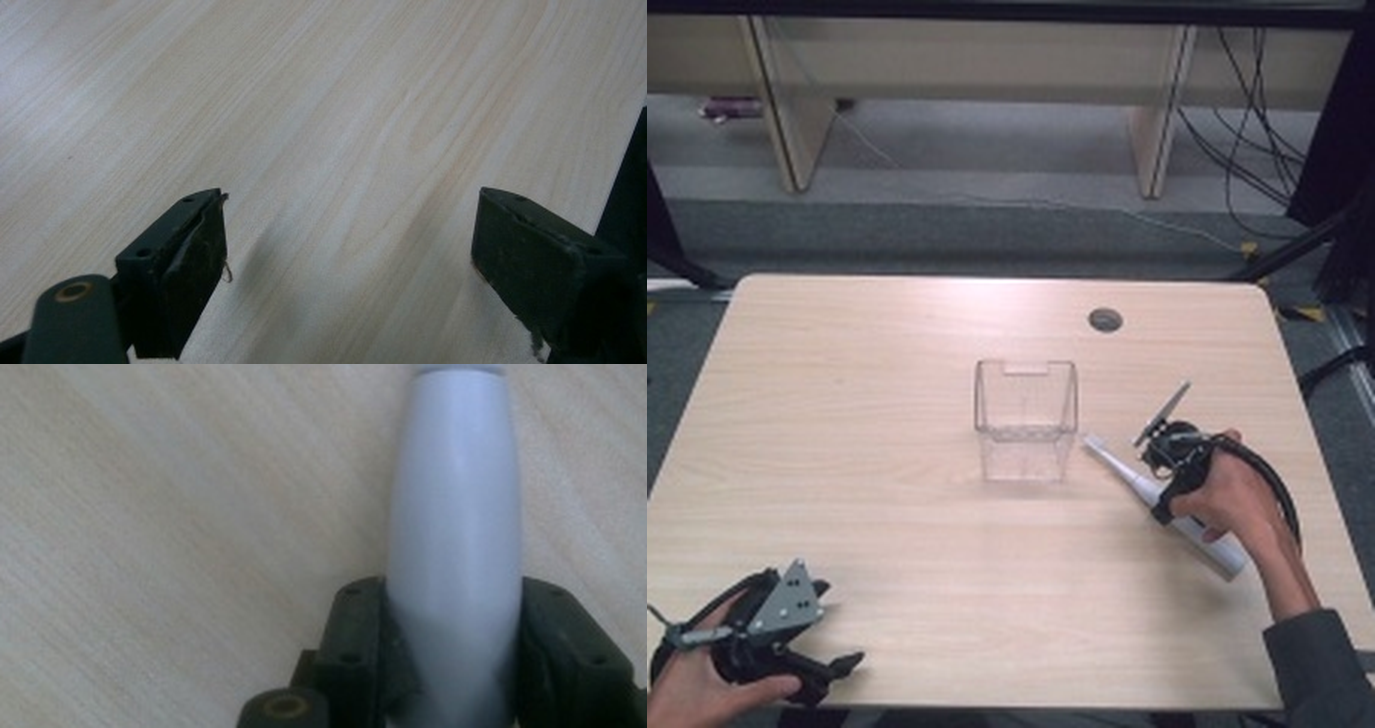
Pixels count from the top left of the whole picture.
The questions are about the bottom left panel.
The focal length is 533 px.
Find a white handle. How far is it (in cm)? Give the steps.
Position in the image: (457, 474)
Edges: (386, 583), (521, 584)
Span in pixels = √((521 - 386)² + (584 - 583)²) = 135 px
Actual span ≈ 2.2 cm
Distance = focal length · actual span / span in pixels = 533 · 2.2 / 135 = 8.7 cm
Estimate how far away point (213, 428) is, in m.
0.108
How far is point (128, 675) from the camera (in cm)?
11.5
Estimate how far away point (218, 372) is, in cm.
10.6
